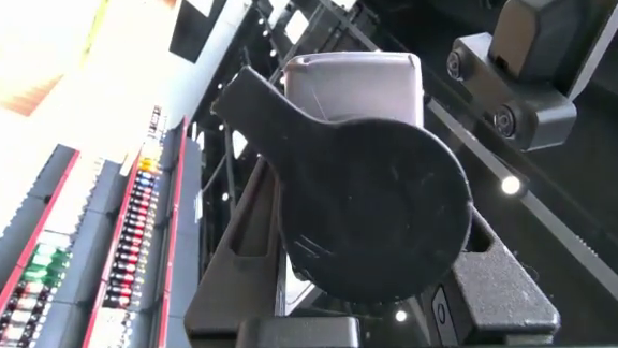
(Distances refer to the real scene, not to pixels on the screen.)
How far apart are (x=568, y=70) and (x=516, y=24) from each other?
0.037m

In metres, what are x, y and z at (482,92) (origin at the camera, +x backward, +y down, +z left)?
(-0.212, -0.050, -0.107)

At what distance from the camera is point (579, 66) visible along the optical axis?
181 millimetres

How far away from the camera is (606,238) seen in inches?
91.64

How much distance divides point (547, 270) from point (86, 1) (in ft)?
9.631

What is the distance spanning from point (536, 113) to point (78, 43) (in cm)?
92.4

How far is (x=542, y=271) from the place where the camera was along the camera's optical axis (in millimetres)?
2464

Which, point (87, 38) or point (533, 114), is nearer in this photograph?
point (533, 114)

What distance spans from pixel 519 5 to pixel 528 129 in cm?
6.6

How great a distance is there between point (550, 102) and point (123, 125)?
3.205 ft

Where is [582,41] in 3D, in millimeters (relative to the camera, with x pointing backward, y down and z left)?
(-177, -69, -142)

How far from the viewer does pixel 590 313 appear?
2.201 m

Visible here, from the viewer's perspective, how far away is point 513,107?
0.610ft

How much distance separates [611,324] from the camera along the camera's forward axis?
211.7cm

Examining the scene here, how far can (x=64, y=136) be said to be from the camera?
895mm

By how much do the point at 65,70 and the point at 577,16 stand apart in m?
0.943

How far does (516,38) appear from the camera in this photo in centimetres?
18.6

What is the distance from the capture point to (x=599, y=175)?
2.437 meters

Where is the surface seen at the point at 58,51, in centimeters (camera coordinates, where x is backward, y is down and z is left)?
(-78.3, -27.7, 56.3)
